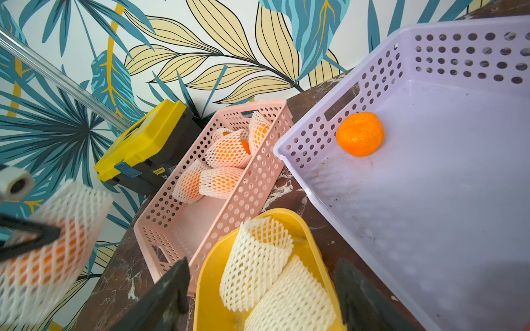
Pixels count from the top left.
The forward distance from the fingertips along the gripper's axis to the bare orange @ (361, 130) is 18.6 cm.
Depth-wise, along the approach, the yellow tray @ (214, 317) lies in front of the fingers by 6.7 cm.
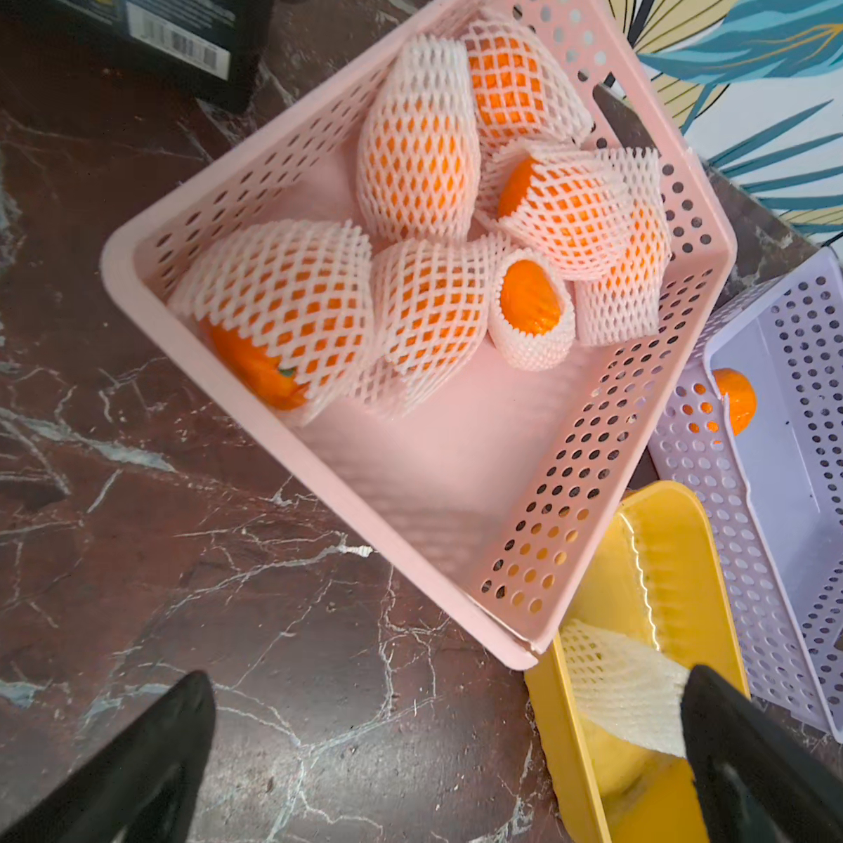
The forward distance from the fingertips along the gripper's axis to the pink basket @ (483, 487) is 21.3 cm.
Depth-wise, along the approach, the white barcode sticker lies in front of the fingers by 20.7 cm.
